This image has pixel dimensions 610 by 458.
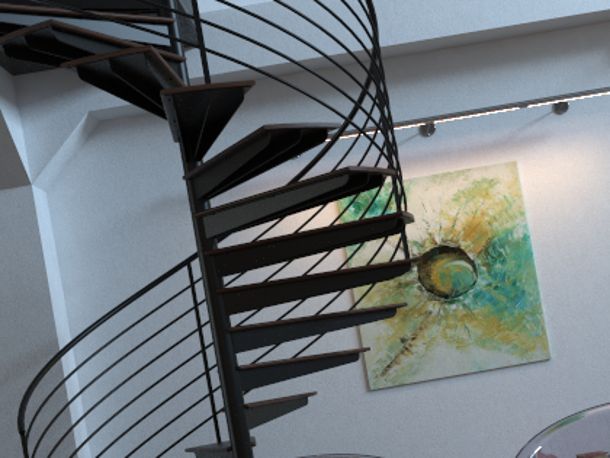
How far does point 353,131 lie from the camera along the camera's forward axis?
7474mm

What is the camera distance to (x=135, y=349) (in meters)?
7.01

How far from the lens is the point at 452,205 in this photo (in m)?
7.66

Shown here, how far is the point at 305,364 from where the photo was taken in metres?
6.55

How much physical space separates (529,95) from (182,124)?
103 inches

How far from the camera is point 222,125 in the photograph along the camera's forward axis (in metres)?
5.80

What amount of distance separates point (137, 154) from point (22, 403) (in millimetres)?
2114

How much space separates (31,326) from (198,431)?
112 centimetres

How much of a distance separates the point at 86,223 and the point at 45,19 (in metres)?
2.09

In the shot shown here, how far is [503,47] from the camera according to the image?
7.75 m

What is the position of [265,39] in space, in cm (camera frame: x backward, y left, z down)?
(-755, 22, -107)

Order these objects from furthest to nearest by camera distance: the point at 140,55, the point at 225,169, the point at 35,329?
1. the point at 35,329
2. the point at 225,169
3. the point at 140,55

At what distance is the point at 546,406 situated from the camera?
24.6 ft

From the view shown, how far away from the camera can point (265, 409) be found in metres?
6.43

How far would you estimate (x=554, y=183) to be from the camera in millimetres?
7641

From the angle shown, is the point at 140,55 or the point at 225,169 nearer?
the point at 140,55

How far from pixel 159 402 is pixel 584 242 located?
270cm

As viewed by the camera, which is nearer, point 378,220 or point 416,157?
point 378,220

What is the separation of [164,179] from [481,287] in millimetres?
1981

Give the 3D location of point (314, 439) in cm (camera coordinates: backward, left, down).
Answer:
(-757, -5, 124)

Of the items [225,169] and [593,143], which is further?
[593,143]

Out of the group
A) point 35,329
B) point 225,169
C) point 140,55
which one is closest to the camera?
point 140,55

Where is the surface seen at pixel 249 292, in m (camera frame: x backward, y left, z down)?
(-6.21, 0.26, 0.31)
